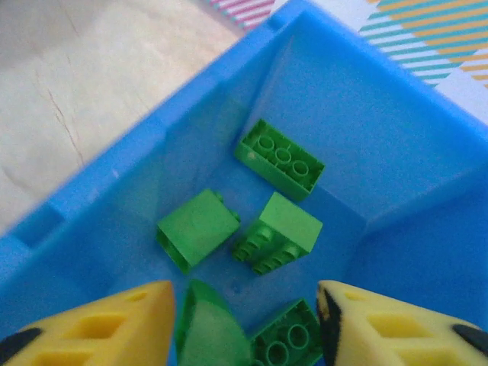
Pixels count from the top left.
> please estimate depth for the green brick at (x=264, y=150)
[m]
roughly 0.223 m
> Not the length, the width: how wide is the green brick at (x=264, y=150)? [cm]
roughly 3.5 cm
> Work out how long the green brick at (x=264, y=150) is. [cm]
roughly 6.4 cm
